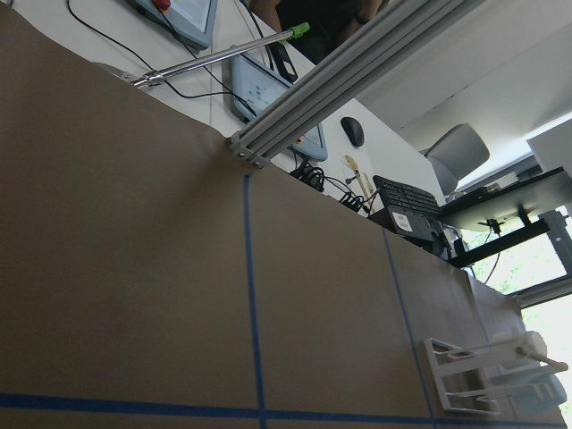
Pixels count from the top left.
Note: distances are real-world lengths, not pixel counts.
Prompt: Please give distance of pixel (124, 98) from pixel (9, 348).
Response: 33.5 cm

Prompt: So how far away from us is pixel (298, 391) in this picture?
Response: Somewhere near 57.6 cm.

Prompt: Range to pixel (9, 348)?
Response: Maybe 33.3 cm.

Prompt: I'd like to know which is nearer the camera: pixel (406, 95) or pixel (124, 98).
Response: I'd say pixel (124, 98).

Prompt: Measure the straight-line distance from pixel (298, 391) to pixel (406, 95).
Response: ~220.1 cm

